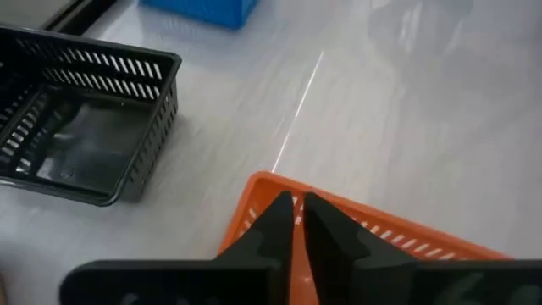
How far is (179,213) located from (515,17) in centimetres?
48.2

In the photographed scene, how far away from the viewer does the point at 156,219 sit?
9.16 inches

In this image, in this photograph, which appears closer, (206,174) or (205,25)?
(206,174)

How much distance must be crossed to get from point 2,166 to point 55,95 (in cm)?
8.5

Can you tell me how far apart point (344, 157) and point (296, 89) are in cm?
9.4

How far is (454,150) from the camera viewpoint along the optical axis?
268mm

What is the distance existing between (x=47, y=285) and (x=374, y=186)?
276 millimetres

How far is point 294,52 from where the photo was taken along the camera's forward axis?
32.7cm

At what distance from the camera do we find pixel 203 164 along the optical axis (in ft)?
0.85

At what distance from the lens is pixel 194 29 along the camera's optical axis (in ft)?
1.13

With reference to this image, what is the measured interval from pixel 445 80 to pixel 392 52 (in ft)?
0.22

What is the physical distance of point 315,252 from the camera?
83 millimetres

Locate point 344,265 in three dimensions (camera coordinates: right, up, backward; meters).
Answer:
(0.016, -0.024, -0.061)

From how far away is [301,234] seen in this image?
0.753 feet

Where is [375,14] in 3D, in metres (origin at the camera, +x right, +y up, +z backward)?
(0.136, 0.187, -0.362)

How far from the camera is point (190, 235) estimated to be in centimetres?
22.7

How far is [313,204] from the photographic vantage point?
90mm

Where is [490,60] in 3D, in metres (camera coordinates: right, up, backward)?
(0.260, 0.114, -0.325)

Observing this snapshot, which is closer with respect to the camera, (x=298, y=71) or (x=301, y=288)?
(x=301, y=288)

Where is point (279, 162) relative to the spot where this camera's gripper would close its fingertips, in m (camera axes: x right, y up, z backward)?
(-0.004, 0.013, -0.151)

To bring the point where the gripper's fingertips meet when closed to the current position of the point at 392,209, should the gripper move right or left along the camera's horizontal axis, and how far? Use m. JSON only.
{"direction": "right", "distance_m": 0.094}

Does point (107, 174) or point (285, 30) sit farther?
point (285, 30)

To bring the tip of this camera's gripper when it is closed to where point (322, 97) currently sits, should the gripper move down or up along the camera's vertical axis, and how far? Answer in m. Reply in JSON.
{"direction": "up", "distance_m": 0.083}

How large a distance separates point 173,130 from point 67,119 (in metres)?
0.11

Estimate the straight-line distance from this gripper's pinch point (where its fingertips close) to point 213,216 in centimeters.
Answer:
14.4
